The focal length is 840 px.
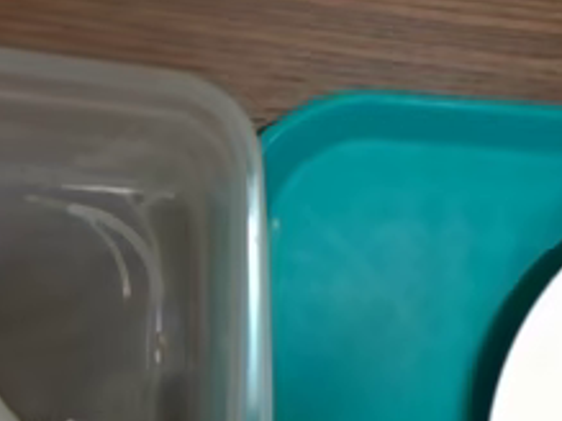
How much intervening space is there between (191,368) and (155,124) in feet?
0.351

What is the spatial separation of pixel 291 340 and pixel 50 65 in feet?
0.438

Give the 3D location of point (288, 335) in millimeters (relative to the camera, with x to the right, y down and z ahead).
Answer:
(3, 42, 283)

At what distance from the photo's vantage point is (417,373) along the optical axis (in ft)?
0.936

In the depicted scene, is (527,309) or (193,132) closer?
(193,132)

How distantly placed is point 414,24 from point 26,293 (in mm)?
157

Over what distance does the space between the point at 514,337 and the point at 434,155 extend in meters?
0.071

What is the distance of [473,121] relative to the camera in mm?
286

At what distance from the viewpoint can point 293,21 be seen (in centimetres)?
29.8

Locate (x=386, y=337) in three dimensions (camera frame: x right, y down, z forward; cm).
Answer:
(3.6, 4.4, 28.6)

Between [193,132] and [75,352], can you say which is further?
[75,352]

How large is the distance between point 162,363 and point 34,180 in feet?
0.224

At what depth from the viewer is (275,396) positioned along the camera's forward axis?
280 mm

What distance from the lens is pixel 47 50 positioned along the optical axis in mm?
288

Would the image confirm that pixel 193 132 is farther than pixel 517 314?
No

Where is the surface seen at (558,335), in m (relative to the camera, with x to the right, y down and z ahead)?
(0.100, 0.045, 0.288)

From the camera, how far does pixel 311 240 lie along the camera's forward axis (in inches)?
11.29

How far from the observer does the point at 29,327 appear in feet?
0.908

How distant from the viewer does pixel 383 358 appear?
28.5 centimetres

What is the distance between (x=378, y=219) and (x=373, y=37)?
0.065 meters

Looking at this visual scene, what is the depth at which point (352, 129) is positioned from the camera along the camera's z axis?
11.27 inches
